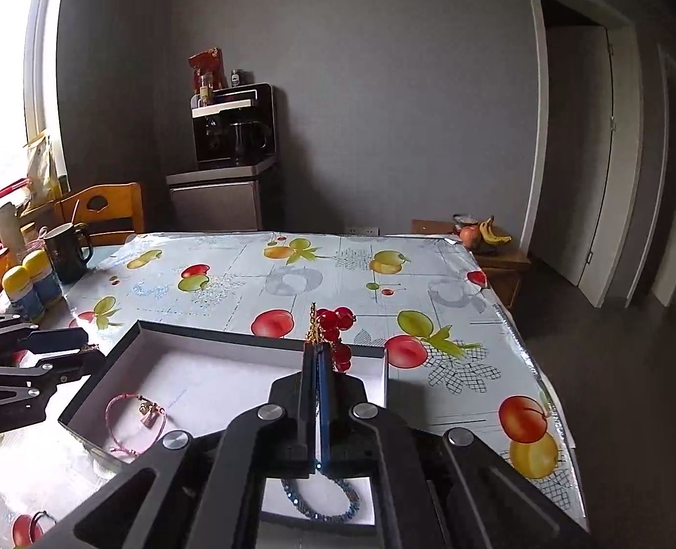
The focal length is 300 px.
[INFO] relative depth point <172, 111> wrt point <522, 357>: 90 centimeters.
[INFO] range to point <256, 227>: 114 centimeters.
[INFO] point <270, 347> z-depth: 30 centimeters.
